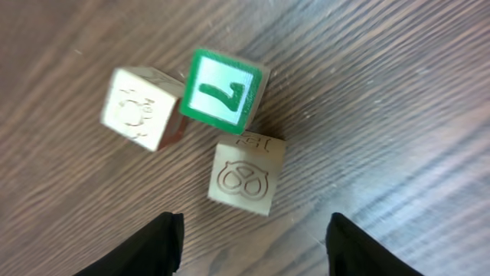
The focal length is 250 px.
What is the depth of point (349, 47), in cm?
11.6
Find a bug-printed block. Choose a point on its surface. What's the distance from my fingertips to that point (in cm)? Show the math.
Where the fingertips would meet: pixel (243, 226), depth ≈ 9.5 cm
Bug-printed block: pixel (249, 156), depth ≈ 10.9 cm
Forward = object depth - fingertip depth = 10.9 - 9.5 = 1.4 cm
Right of the fingertips ≈ 0.2 cm
Down from the fingertips ≈ -2.6 cm
Total distance = sqrt(forward^2 + right^2 + down^2) = sqrt(1.4^2 + 0.2^2 + (-2.6)^2) = 3.0 cm
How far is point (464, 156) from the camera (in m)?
0.120
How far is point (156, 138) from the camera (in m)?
0.115
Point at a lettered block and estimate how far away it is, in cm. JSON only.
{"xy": [142, 115], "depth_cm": 11.3}
